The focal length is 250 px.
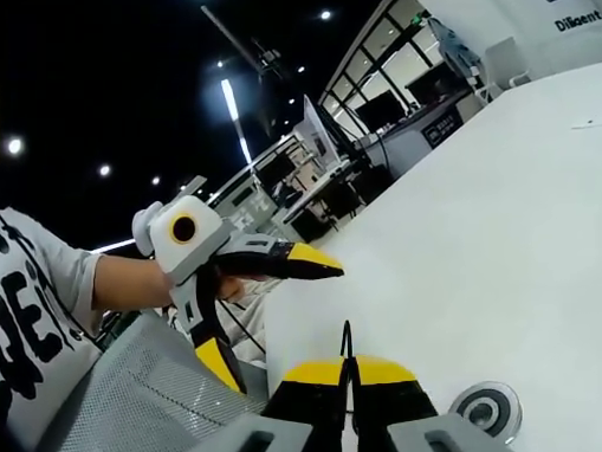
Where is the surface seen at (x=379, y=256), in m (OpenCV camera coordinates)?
(0.118, 0.046, 0.364)

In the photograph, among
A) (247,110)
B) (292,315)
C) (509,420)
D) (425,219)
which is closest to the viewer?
(509,420)

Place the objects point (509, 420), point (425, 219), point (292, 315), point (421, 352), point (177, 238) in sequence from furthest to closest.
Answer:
point (292, 315)
point (425, 219)
point (177, 238)
point (421, 352)
point (509, 420)

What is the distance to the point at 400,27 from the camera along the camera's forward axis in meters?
2.48

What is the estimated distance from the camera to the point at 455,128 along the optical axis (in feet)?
5.78

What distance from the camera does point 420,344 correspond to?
171 millimetres

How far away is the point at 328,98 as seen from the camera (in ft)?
15.50

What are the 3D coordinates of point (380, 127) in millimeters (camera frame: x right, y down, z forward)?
(811, -1069, 2433)

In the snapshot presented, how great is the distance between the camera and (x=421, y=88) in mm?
2399

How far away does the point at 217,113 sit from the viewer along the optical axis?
3348mm

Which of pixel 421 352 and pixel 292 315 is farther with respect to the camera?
pixel 292 315

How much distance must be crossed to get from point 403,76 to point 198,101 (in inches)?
116.26

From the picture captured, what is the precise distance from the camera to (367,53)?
10.759 ft

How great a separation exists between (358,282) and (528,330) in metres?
0.25

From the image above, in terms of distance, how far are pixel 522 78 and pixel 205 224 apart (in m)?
2.26

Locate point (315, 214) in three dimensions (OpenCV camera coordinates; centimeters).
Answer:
(17.2, -13.7, 304.2)

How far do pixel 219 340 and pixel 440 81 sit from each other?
8.940ft

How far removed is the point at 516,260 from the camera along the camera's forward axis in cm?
15.4

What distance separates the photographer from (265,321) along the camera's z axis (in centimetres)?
46.7

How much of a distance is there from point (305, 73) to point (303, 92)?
373.8cm

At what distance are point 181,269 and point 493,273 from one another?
285 mm

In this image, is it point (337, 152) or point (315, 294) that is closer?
point (315, 294)

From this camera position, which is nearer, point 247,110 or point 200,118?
point 200,118
